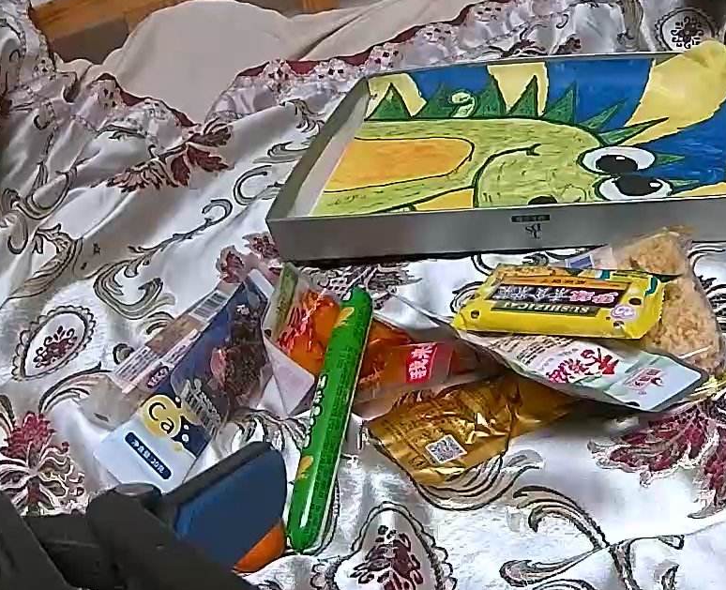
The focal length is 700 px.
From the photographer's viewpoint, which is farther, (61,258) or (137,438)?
(61,258)

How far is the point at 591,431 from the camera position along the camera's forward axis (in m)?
0.29

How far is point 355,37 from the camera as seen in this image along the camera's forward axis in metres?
0.84

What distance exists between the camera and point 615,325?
303 mm

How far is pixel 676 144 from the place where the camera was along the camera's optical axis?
0.49 metres

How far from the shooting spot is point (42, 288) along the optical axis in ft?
1.56

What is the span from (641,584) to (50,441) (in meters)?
0.31

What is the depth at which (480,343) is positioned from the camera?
0.31 m

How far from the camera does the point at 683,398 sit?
0.905 feet

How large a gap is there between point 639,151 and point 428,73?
0.745ft

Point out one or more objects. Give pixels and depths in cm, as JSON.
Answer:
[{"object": "metal tray", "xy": [534, 234], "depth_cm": 42.3}, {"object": "green sausage stick", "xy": [329, 412], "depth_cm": 32.7}, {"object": "blue-white packet", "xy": [177, 393], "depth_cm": 35.4}, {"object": "gold packet", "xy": [459, 426], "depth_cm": 30.9}, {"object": "yellow packet", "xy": [562, 304], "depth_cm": 33.0}]

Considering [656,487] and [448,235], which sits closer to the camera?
[656,487]

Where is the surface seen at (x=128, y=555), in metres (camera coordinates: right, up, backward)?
(-0.029, -0.030, -0.077)

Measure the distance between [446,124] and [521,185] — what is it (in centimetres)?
13.1

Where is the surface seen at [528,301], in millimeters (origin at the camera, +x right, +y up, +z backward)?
(82, -3, -342)

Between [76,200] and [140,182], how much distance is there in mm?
60

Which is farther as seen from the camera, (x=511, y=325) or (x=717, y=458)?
(x=511, y=325)

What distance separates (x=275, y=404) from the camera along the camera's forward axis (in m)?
0.37
